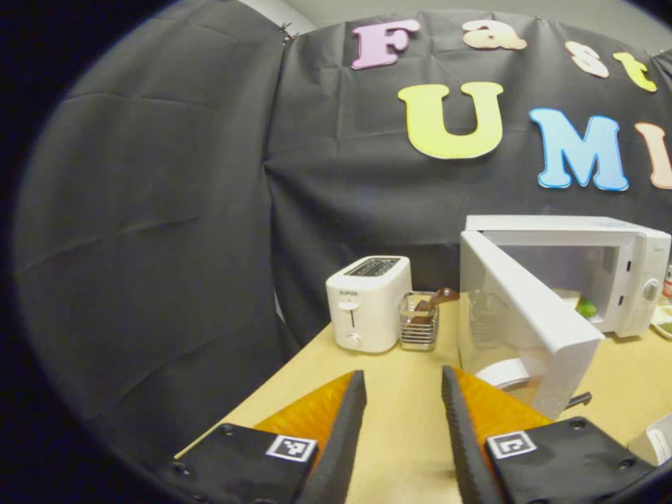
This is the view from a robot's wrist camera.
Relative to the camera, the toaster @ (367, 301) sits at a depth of 48 cm.
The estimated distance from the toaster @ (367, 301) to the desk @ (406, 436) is 28 cm.
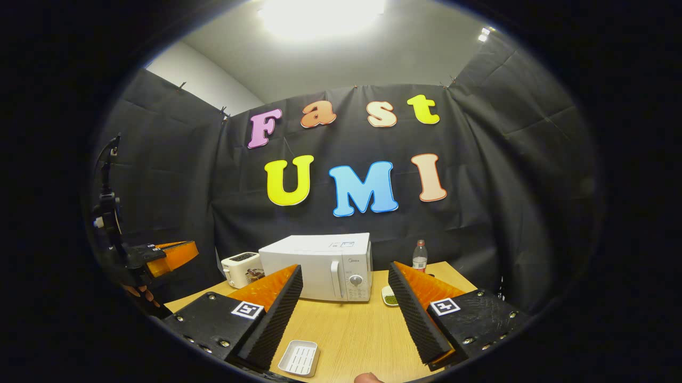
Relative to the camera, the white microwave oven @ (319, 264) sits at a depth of 52 cm.
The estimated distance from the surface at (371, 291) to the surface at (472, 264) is 64 cm.
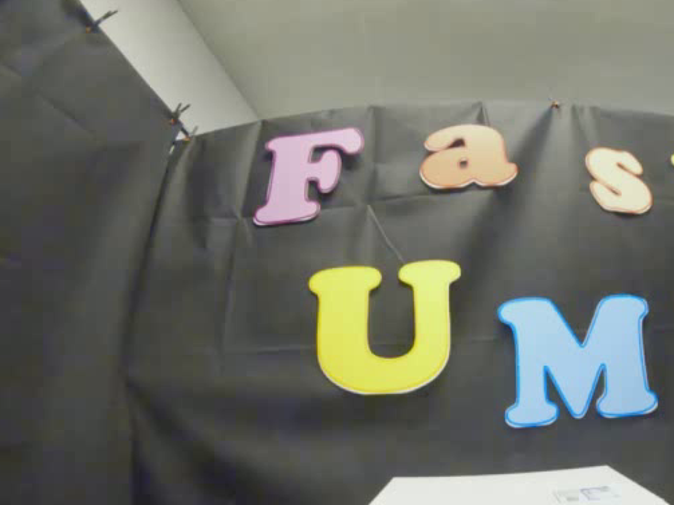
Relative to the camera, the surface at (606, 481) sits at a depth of 48 cm.
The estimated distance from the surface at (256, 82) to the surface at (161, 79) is 91 cm.
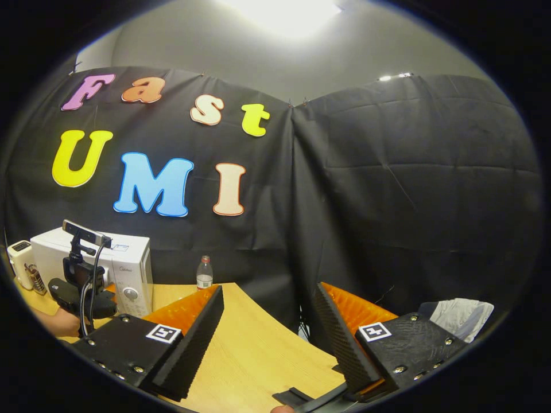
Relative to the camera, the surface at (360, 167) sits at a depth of 79 cm.
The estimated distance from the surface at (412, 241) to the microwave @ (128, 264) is 96 cm.
